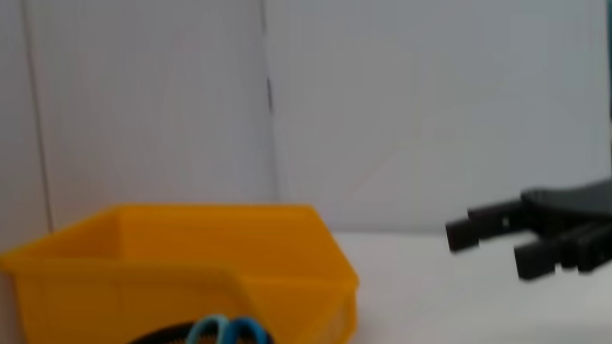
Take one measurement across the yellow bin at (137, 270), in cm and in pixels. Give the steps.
Real size ≈ 23.8 cm
Opposite edges: (18, 296), (355, 296)
Size in pixels = 355 − 18 = 337 px
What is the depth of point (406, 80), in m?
0.846
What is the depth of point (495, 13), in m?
0.802
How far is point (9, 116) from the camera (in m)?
0.508
